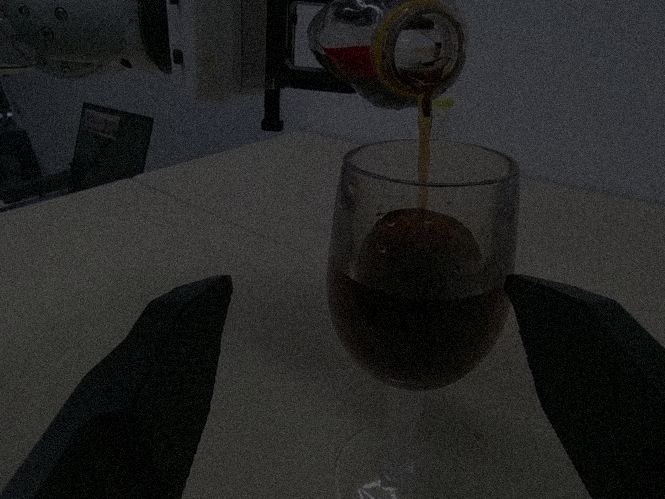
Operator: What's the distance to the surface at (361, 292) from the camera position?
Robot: Roughly 136 millimeters
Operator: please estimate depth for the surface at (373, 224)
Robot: Roughly 130 millimeters
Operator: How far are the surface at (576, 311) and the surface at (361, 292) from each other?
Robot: Roughly 71 millimeters
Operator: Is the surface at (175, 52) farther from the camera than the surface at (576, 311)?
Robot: Yep
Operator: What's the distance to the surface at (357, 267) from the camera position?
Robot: Roughly 136 millimeters
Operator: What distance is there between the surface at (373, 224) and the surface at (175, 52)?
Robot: Roughly 99 millimeters
